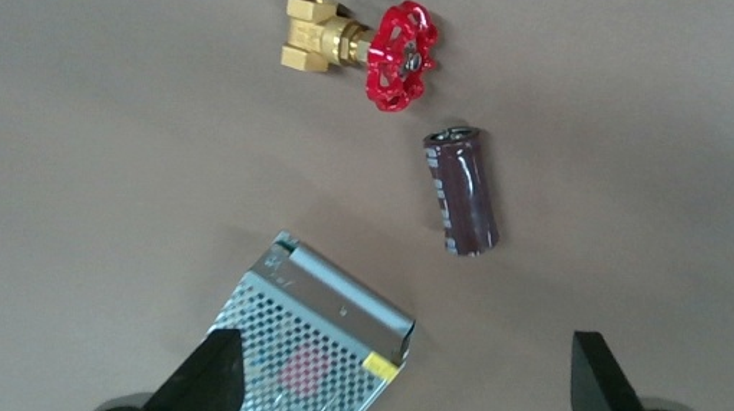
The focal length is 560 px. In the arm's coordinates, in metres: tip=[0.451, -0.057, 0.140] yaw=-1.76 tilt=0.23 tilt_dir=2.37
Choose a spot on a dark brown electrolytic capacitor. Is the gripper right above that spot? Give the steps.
Dark brown electrolytic capacitor: pixel (459, 190)
Spot straight below the gripper: (452, 205)
Offset right in the image ≈ 0.005 m
Offset up in the image ≈ 0.008 m
Image right, in the arm's axes = (cos(yaw), sin(yaw)) = (cos(-1.76), sin(-1.76)) = (-0.188, -0.982)
Image up, in the arm's axes = (-sin(yaw), cos(yaw)) = (0.982, -0.188)
Move = offset right × image right + offset up × image up = 0.005 × (-0.188, -0.982) + 0.008 × (0.982, -0.188) = (0.007, -0.006) m
New position = tip + move = (0.451, -0.057) + (0.007, -0.006) = (0.458, -0.063) m
Distance to move = √(0.007² + (-0.006)²) = 0.009 m
Lined up (within 0.02 m)? 0.009 < 0.02, so yes
